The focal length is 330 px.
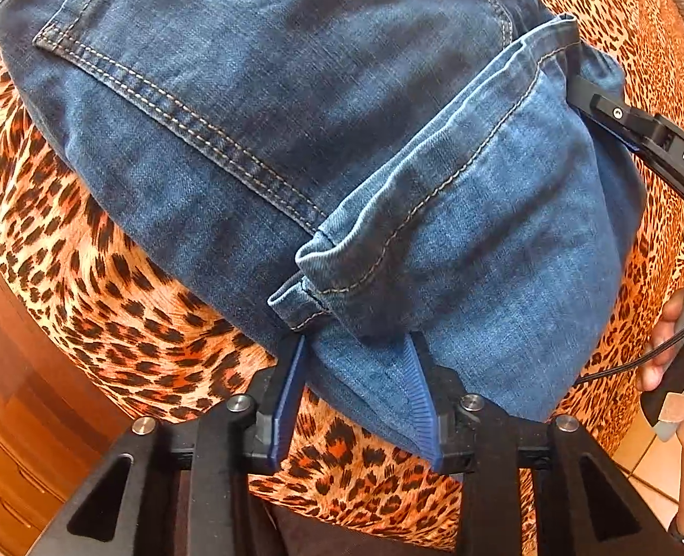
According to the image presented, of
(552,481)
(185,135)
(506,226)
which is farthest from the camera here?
(506,226)

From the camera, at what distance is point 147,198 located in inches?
3.77

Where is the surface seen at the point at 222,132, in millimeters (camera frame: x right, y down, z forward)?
(-41, -49, 97)

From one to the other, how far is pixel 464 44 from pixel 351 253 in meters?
0.111

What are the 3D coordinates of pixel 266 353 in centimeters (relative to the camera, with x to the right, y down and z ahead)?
(-3.2, 3.2, 13.2)

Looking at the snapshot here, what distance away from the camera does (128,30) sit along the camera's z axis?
0.075m

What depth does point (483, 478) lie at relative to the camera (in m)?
0.053

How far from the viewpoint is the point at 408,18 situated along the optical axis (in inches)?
4.04

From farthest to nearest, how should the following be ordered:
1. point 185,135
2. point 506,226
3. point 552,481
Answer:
1. point 506,226
2. point 185,135
3. point 552,481

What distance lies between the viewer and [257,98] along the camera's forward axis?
0.096m

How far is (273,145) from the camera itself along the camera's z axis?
4.07 inches

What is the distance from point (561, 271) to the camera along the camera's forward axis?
144 millimetres

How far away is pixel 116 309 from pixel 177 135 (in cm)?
7.4

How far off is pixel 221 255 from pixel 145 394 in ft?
0.262

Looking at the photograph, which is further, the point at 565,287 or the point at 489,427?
the point at 565,287

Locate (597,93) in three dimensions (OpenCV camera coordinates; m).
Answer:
(0.150, -0.107, 0.122)

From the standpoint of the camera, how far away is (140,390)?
0.398 feet

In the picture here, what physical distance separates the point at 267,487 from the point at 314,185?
6.12 inches

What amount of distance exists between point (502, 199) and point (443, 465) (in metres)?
0.107

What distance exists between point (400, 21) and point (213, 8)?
0.076m

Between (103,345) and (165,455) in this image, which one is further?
(103,345)

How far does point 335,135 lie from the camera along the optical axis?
0.358 feet
